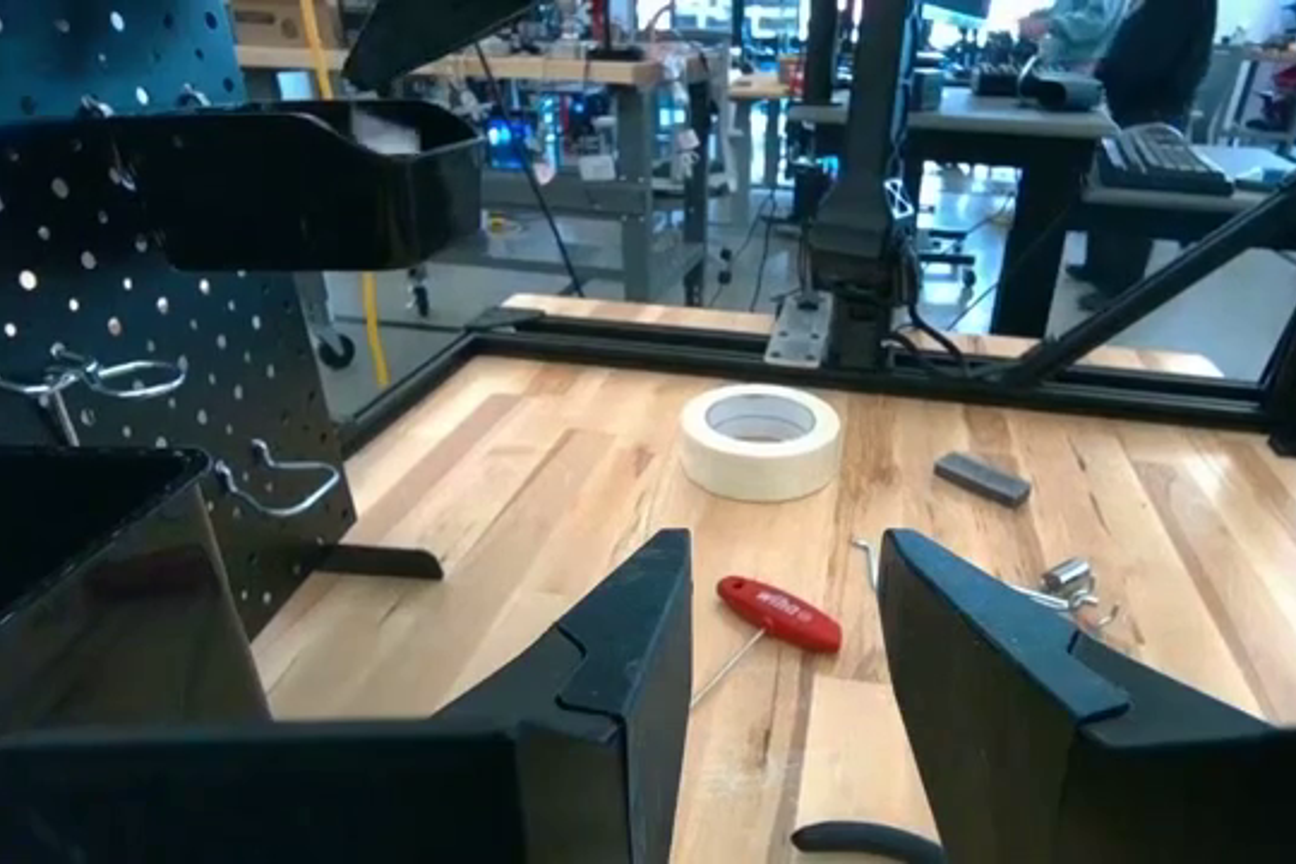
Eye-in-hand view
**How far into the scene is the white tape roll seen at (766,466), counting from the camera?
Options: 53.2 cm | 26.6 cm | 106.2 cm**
53.2 cm

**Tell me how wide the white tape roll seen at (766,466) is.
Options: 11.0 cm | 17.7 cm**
11.0 cm

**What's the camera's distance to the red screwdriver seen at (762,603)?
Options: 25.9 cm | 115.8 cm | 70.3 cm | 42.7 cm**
42.7 cm

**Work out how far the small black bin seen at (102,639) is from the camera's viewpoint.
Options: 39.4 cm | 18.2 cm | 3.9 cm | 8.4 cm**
18.2 cm

